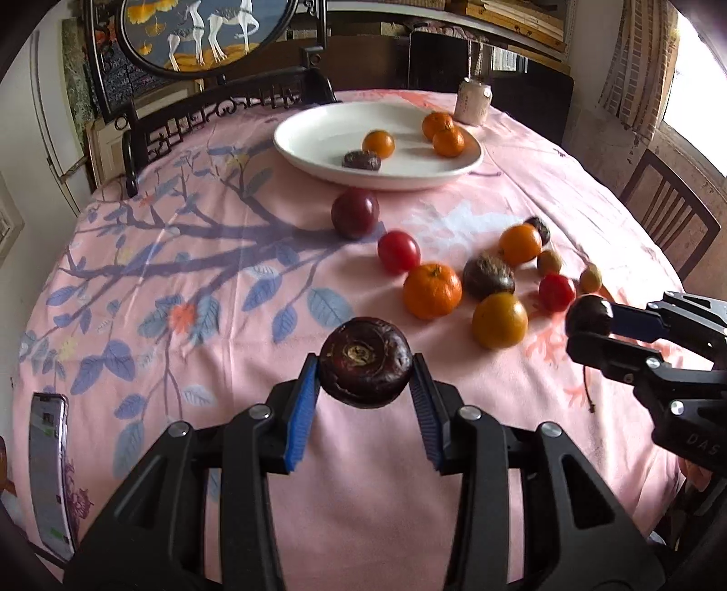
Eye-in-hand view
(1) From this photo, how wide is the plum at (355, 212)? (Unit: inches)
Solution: 1.5 in
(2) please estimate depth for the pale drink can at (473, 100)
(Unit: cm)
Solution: 40.4 cm
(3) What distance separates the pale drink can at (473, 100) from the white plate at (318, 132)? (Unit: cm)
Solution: 30.2 cm
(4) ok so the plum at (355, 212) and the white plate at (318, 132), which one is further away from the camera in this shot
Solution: The white plate
